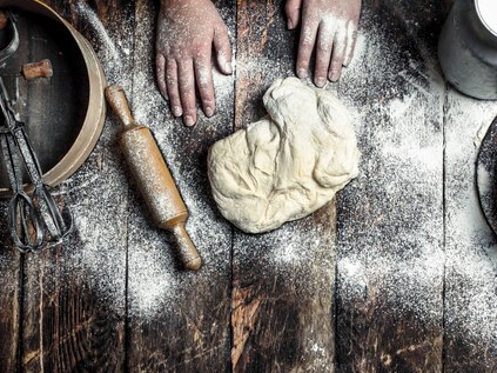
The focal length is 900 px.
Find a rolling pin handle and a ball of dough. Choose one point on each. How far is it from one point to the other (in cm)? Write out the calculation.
Rolling pin handle: pixel (187, 247), depth ≈ 109.1 cm
Ball of dough: pixel (284, 159), depth ≈ 106.4 cm
Offset in the image plane ≈ 15.8 cm
Depth offset = 109.1 − 106.4 = 2.7 cm
Straight-line distance = √(offset in the image plane² + depth offset²) = √(15.8² + 2.7²) = 16.0 cm
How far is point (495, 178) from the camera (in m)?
1.108
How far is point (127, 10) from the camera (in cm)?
114.8
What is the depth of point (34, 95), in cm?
111.1
